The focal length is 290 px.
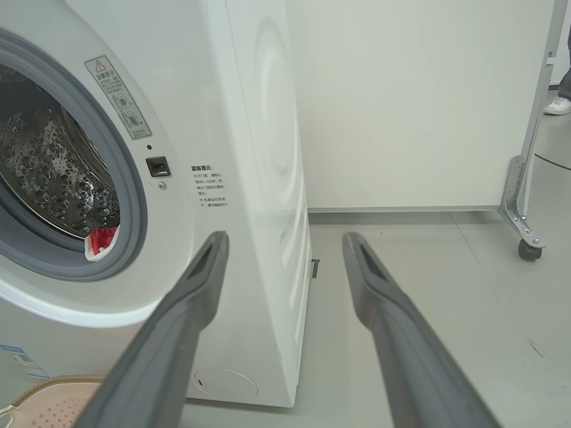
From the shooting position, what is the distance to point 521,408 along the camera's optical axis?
47.5 centimetres

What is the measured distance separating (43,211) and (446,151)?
99.0 centimetres

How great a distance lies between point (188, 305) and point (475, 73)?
928 mm

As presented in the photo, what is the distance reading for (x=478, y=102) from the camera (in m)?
0.79

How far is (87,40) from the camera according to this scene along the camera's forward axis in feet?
0.85

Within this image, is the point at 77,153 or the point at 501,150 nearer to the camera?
the point at 77,153

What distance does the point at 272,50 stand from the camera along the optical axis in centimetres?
43.1

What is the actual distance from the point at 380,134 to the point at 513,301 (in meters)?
0.54

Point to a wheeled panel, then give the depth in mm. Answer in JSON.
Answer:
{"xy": [417, 107], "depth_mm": 814}

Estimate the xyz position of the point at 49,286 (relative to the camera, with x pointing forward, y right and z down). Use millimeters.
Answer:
(434, -382, 115)

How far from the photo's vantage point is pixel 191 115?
0.870 ft

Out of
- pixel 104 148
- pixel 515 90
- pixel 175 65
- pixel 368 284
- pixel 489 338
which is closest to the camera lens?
pixel 368 284

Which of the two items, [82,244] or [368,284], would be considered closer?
[368,284]

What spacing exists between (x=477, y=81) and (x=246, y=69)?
723 mm

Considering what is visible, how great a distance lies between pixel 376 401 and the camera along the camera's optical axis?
1.684 ft

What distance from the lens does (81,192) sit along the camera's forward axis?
0.68m

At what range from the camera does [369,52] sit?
0.77 m

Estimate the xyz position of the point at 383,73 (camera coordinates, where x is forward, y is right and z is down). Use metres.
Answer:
(0.789, 0.252, -0.366)
